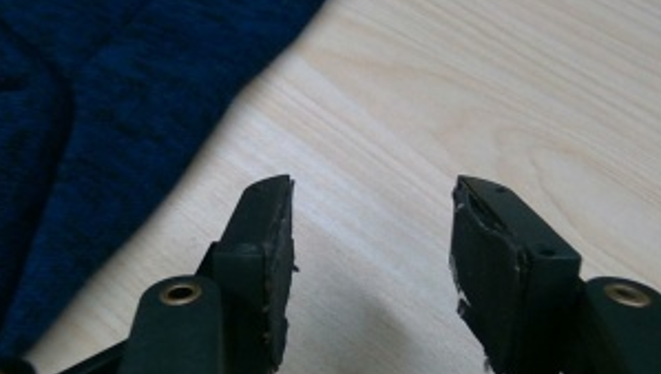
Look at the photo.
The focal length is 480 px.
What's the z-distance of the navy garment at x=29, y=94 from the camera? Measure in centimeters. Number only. 12.2
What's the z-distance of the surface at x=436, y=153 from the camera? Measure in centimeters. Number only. 15.7
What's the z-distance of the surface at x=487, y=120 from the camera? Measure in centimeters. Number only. 16.9
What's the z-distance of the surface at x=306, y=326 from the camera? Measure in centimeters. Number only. 12.3
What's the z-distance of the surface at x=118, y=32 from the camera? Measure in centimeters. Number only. 14.6
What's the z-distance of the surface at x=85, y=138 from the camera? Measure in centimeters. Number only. 12.7
